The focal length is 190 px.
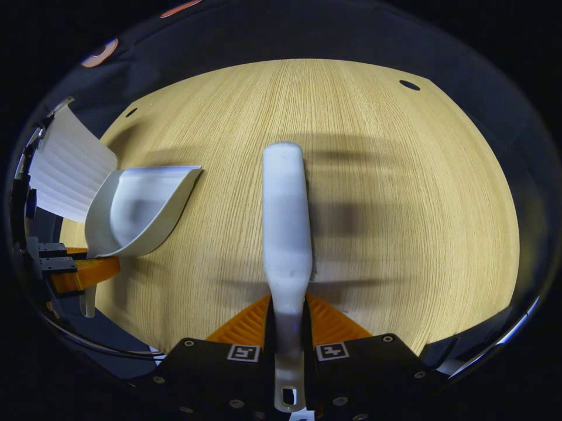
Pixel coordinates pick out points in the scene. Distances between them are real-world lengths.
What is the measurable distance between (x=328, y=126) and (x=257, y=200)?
0.14 m

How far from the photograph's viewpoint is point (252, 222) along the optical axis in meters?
0.17

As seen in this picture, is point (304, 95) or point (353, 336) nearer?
point (353, 336)

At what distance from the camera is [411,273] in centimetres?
13.1

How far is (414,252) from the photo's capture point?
0.450ft

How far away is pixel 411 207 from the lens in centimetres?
15.2

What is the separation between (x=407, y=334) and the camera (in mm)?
109

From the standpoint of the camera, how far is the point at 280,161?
131 mm

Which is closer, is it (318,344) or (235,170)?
(318,344)

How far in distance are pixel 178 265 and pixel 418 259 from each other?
23.9 cm

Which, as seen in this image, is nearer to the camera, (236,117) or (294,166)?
(294,166)

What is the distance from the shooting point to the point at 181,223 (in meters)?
0.18

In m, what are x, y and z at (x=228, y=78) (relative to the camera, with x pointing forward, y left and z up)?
(0.297, 0.114, 0.326)

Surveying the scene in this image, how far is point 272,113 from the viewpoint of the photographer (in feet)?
0.74

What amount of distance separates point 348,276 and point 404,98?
1.097ft

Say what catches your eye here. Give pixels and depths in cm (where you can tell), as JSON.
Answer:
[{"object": "wooden table", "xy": [403, 204], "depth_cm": 15.4}, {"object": "dustpan", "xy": [140, 204]}, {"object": "bin", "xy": [67, 169]}, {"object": "white broom", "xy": [286, 216], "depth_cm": 11.7}]

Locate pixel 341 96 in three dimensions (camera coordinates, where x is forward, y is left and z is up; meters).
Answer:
(0.227, -0.092, 0.199)

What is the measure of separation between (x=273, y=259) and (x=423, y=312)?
0.16m
